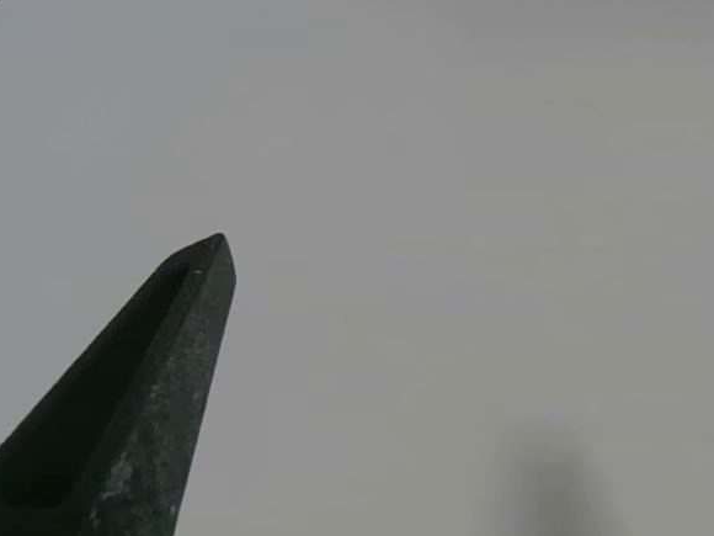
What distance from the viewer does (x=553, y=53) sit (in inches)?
12.95

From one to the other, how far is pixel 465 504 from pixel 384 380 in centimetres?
4.5

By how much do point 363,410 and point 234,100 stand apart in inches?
6.61

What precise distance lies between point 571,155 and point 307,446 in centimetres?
14.3

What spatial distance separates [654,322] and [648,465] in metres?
0.047

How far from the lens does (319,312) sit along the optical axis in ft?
0.810

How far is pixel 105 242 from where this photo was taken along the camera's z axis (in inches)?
11.21

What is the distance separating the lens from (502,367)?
22.1 centimetres

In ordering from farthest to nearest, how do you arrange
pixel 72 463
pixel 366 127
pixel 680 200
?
pixel 366 127 → pixel 680 200 → pixel 72 463

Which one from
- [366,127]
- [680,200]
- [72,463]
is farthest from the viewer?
[366,127]

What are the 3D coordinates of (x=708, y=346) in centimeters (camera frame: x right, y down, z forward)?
(10.0, 2.2, 21.4)

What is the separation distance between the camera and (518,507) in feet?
0.627

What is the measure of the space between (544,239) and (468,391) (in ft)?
0.210

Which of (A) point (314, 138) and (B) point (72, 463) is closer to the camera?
(B) point (72, 463)

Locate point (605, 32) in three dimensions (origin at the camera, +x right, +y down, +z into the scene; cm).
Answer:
(10.8, -10.3, 33.6)

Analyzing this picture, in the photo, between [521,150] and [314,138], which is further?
[314,138]

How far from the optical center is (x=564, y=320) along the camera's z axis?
22.9cm

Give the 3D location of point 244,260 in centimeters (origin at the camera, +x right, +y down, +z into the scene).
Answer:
(-3.6, -0.2, 26.8)

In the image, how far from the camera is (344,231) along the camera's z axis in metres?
0.271

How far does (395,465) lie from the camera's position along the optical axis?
20.5 centimetres

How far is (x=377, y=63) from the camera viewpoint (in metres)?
0.342

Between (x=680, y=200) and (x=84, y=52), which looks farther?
(x=84, y=52)

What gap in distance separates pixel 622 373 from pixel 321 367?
85 mm
